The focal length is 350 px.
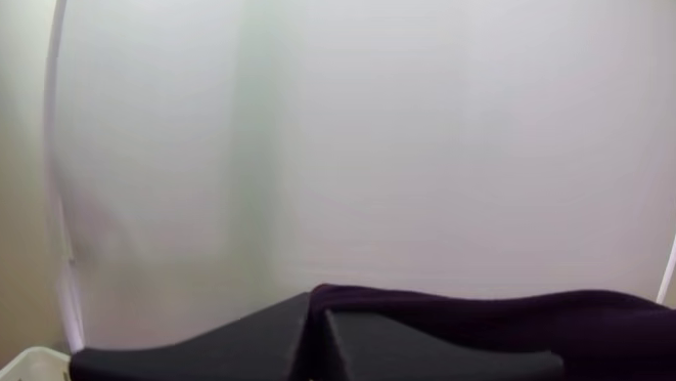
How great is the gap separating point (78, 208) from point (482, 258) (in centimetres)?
97.4

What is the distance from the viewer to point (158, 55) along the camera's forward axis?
650 millimetres

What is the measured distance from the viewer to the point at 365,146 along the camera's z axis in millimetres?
713

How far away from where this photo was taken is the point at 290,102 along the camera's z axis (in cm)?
68.9

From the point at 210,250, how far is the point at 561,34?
38.76 inches

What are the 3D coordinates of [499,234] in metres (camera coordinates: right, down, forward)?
(0.376, 0.096, 0.756)

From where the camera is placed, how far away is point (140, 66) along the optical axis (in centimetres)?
65.0

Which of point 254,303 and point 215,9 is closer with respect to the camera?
point 215,9

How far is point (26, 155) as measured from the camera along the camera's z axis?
646 millimetres

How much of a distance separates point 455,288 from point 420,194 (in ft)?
0.80

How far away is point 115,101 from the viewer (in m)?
0.66

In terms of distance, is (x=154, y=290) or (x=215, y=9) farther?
(x=154, y=290)

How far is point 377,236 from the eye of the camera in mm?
746

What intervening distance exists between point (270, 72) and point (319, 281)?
45.6 cm

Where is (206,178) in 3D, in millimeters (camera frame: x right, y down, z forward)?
(-275, -27, 703)

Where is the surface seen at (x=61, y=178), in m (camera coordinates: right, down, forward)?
(-0.670, -0.039, 0.669)

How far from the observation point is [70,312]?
727mm

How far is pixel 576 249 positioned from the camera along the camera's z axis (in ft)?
2.52

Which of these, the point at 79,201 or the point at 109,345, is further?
the point at 109,345

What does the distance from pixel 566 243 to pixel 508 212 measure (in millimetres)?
211

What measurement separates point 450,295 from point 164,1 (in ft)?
3.07
